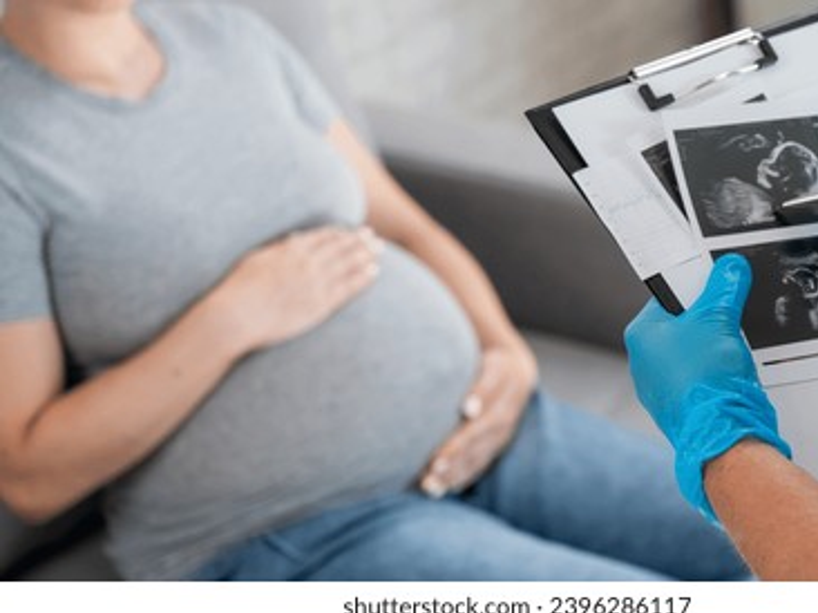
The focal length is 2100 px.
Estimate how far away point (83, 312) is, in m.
1.543
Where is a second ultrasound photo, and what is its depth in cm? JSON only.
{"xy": [812, 294], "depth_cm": 135.3}
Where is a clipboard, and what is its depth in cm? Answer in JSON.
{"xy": [673, 97], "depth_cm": 136.1}
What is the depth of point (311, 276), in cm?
162.7
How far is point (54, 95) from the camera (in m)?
1.533
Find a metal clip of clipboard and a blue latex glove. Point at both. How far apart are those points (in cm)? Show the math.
Metal clip of clipboard: pixel (700, 54), depth: about 137.0 cm
Blue latex glove: pixel (702, 376), depth: about 133.5 cm
Difference across the image: about 20.9 cm
Depth difference = 137.0 - 133.5 = 3.5 cm
Straight-line distance = sqrt(difference across the image^2 + depth difference^2) = sqrt(20.9^2 + 3.5^2) = 21.2 cm
